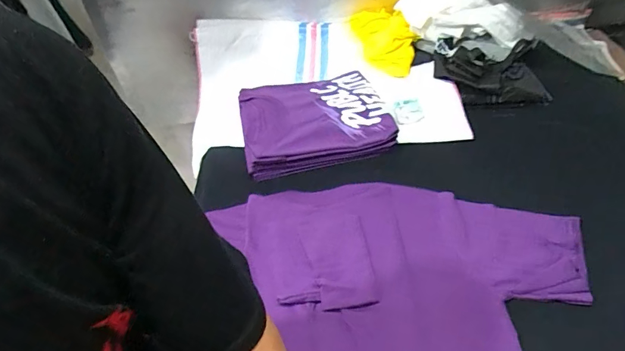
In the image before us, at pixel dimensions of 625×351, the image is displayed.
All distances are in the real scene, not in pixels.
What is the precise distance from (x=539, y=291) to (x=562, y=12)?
97.9 cm

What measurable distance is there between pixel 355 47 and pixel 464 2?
0.304 m

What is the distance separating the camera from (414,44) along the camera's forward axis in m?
1.086

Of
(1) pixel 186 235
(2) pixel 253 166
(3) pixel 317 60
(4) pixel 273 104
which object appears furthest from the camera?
(3) pixel 317 60

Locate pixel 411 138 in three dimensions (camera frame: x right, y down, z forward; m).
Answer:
(0.215, -0.080, 0.908)

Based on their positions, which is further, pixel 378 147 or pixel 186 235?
pixel 378 147

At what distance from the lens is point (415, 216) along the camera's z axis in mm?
757

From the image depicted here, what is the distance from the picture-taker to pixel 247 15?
4.407ft

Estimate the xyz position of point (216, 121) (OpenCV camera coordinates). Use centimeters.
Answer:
(-32.2, -18.2, 140.2)

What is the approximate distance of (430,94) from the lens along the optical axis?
1.048 metres

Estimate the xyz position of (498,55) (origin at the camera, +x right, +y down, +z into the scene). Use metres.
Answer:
(0.459, -0.297, 1.027)

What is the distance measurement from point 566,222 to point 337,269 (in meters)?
0.409

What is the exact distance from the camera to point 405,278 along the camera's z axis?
2.226 feet

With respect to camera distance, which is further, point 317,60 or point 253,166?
point 317,60

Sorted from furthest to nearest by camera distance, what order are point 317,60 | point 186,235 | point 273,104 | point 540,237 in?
point 317,60 > point 273,104 > point 540,237 > point 186,235

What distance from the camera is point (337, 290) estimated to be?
2.186 feet

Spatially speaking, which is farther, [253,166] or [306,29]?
[306,29]

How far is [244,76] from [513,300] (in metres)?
0.989

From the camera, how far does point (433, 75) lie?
106.0cm

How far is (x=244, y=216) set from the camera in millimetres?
801

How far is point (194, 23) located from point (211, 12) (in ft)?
1.002

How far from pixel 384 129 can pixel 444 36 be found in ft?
1.172

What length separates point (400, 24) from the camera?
1.100 meters
